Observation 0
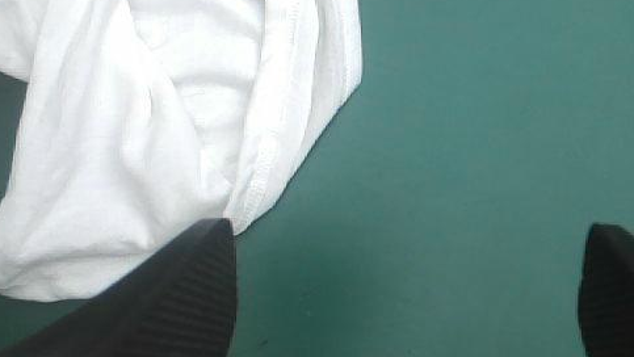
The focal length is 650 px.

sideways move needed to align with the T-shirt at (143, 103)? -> left 140 mm
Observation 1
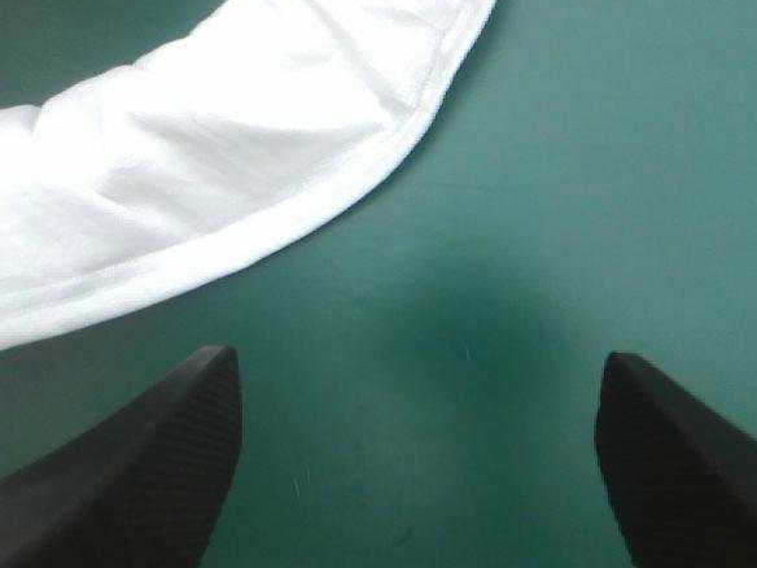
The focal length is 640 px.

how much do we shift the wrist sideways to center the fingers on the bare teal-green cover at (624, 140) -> right 80 mm
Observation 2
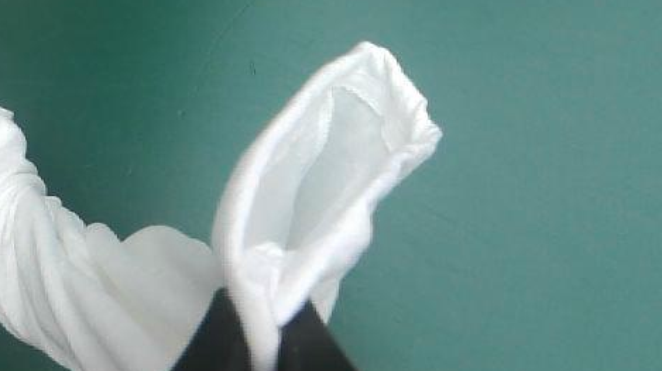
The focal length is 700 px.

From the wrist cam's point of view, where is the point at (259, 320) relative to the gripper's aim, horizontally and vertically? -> left 1 mm / up 13 mm
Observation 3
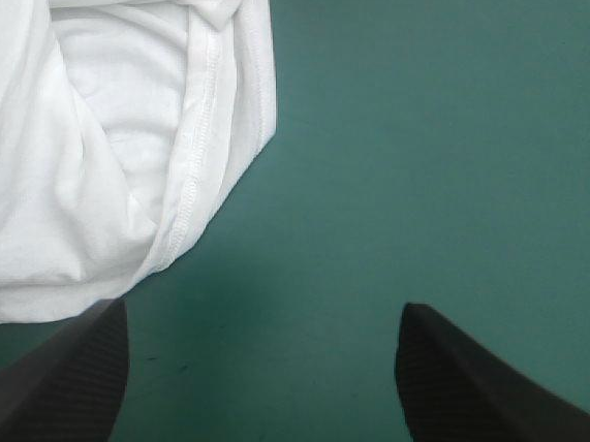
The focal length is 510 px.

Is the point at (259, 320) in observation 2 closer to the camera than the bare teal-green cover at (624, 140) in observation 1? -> yes
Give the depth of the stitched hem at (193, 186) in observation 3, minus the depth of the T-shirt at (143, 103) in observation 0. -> -47 mm
